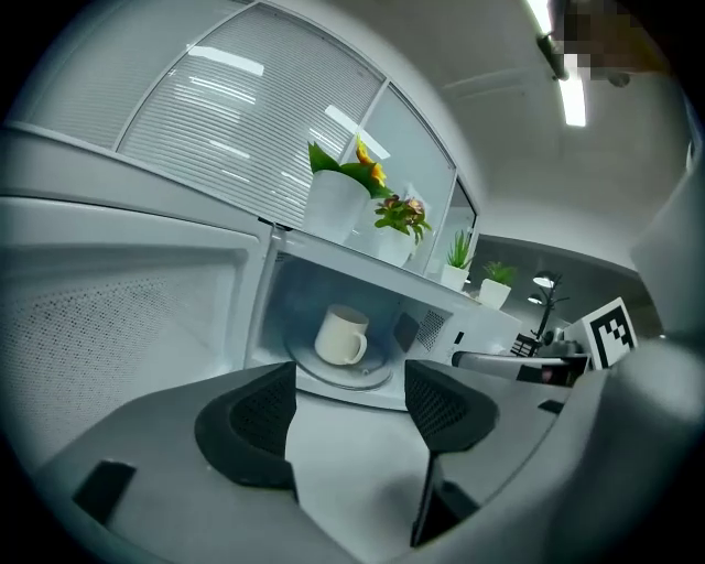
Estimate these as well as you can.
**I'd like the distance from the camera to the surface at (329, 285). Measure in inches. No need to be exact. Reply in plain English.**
In camera coordinates, the surface at (329, 285) has a depth of 19 inches.

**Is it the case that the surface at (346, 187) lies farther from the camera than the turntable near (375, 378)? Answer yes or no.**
No.

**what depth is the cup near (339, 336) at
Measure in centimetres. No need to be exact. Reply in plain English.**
From the viewpoint of this photo, the cup near (339, 336) is 28 centimetres away.

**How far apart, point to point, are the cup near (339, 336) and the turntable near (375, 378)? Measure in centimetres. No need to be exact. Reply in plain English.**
distance from the cup near (339, 336) to the turntable near (375, 378) is roughly 11 centimetres

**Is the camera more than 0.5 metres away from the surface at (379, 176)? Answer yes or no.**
No.

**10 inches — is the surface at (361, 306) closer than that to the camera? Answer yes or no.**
No.

